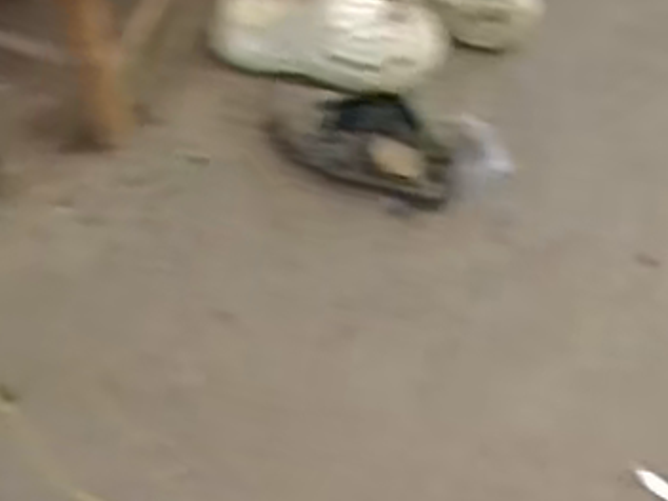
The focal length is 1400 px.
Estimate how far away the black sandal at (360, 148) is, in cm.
156.5
